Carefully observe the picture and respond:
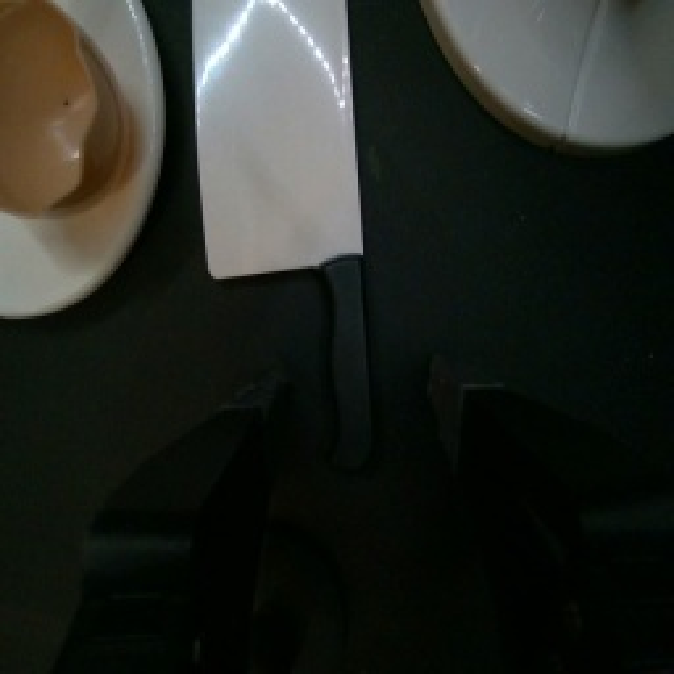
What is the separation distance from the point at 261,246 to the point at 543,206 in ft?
0.292

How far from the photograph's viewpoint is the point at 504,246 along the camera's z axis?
13.0 centimetres

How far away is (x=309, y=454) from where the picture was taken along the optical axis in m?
0.133

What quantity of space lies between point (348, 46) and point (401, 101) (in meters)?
0.020

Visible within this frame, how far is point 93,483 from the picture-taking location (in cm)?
13.4

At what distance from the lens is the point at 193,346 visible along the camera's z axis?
0.131 meters

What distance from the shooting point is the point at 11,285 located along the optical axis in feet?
0.398

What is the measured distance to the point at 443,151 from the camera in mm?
129

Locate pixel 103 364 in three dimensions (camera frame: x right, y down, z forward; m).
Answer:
(-0.075, 0.007, 0.131)

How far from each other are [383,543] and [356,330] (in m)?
0.053

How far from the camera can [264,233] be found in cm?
12.8

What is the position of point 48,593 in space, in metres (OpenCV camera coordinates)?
(-0.096, 0.064, 0.136)

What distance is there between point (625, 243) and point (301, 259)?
10.3 centimetres

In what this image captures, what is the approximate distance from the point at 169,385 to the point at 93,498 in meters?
0.039

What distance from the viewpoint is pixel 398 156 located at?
12.9 centimetres

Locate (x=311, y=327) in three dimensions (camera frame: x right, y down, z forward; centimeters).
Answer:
(-0.9, -0.2, 13.1)

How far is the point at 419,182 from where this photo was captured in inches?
5.09

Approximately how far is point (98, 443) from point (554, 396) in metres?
0.148
